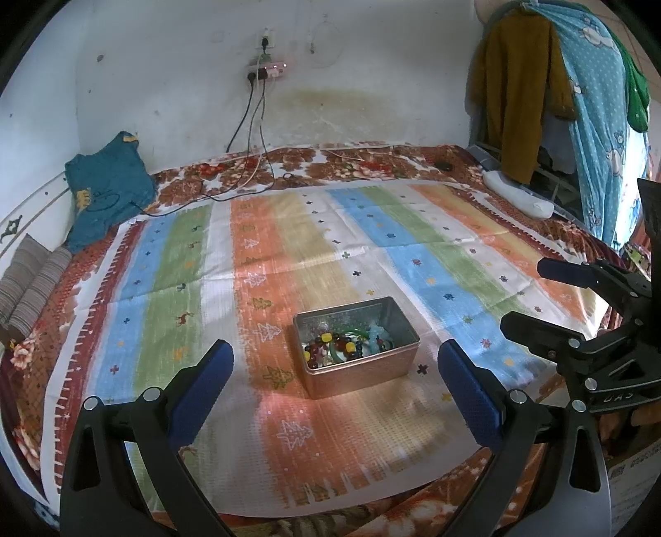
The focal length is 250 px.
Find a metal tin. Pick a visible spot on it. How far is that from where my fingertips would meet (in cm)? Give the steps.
Where the fingertips would meet: at (334, 338), depth ~ 13.1 cm
Metal tin: at (336, 379), depth ~ 26.7 cm
Forward = object depth - fingertip depth = 26.7 - 13.1 = 13.6 cm
Right of the fingertips ~ 0.1 cm
Down from the fingertips ~ 8.5 cm
Total distance = sqrt(forward**2 + right**2 + down**2) = sqrt(13.6**2 + 0.1**2 + 8.5**2) = 16.0 cm
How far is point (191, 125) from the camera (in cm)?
83.5
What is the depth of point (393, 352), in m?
0.272
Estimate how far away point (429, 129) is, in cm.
115.5
